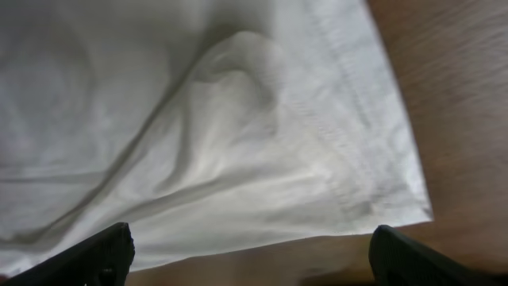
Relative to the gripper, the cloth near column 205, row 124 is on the left.
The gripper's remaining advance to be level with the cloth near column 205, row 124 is 84 millimetres.
